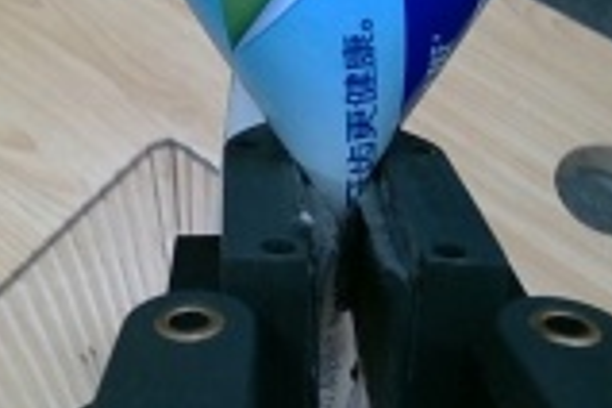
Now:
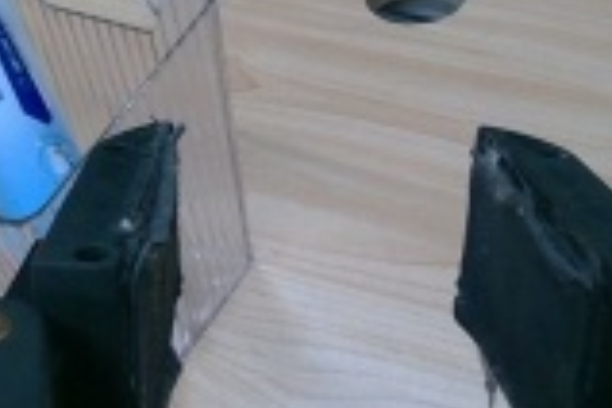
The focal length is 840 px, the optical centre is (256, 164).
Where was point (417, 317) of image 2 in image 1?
out of view
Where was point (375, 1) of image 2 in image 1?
[561, 175]
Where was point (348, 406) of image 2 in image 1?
out of view
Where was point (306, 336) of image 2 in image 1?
out of view
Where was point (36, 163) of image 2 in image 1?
out of view
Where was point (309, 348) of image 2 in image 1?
out of view
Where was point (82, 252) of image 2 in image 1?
on the gripper
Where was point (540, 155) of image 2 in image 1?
on the gripper
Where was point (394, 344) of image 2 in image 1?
out of view
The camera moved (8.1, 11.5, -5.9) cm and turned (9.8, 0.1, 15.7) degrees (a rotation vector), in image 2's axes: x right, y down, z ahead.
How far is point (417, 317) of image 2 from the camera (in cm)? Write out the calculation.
In image 1: out of view, so can't triangulate
Depth ≈ 28.6 cm
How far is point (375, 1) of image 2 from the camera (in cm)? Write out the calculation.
In image 1: (561, 175)
Lens distortion: small
With the camera's turn undone = (561, 175) rotated by (-9.8, -0.1, -15.7) degrees = (573, 234)
Parallax in y = 234 − 1 = 233 px
Pixels from centre = 234 − 164 = 70 px
Depth = (focal length × move down − pixels from centre × move ahead) / parallax = (840 × 11.5 − 70 × (-5.9)) / 233 = (9660 − (-413)) / 233 = 10073 / 233 = 43.2 cm
